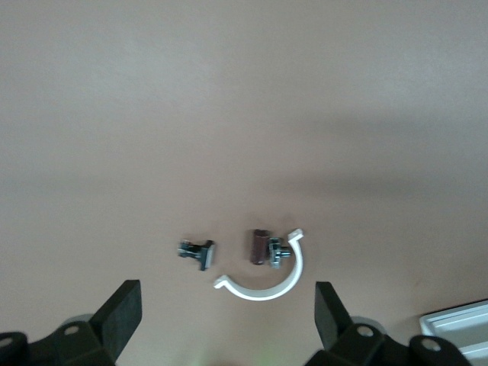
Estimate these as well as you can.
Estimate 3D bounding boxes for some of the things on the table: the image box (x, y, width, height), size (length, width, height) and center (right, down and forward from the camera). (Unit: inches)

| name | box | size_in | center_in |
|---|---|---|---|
| dark brown cylinder | [250, 230, 20, 35] | [2.4, 1.2, 1.1] | [1.2, 4.6, 21.8] |
| black metal connector | [178, 240, 36, 31] | [2.5, 1.8, 1.2] | [-3.5, 5.4, 22.1] |
| white curved plastic handle | [214, 229, 89, 72] | [7.8, 4.0, 1.0] | [2.0, 6.9, 22.5] |

